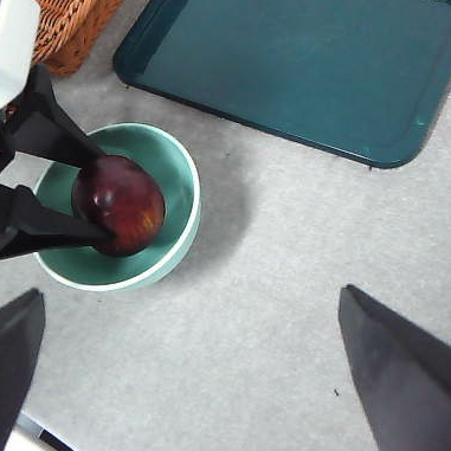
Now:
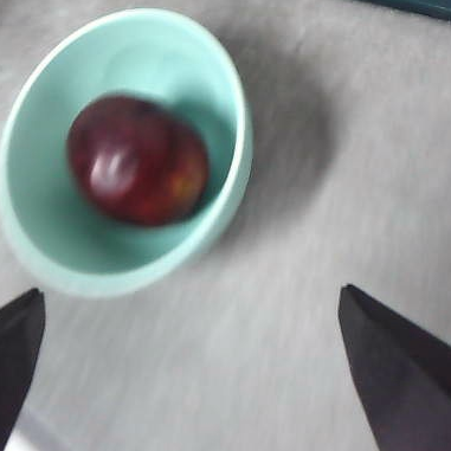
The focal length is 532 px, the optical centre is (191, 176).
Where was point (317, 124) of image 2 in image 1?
[239, 203]
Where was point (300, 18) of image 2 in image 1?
[228, 138]
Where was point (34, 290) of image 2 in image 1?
on the gripper
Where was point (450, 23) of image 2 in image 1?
[316, 148]
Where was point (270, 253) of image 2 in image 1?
[207, 284]
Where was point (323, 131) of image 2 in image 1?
[242, 208]
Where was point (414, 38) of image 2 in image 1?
[296, 156]
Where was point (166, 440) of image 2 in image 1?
[129, 416]
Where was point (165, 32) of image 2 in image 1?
[146, 139]
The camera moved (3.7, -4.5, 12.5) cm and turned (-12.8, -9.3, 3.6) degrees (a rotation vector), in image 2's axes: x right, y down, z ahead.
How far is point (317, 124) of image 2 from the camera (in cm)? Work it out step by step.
In image 1: (239, 203)
Lens distortion: small
With the camera's turn undone = (239, 203) rotated by (12.8, 9.3, -3.6) degrees = (328, 76)
Shift in y = 76 - 124 = -48 px
Pixels from centre = 76 - 176 = -100 px
Depth = (focal length × move down - pixels from centre × move ahead) / shift = (532 × (-4.5) - (-100) × 12.5) / (-48) = (-2394 - (-1250)) / (-48) = -1144 / (-48) = 23.8 cm
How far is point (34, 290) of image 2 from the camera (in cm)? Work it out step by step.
In image 1: it moves with the camera, so can't triangulate
Estimated depth ≈ 12.1 cm
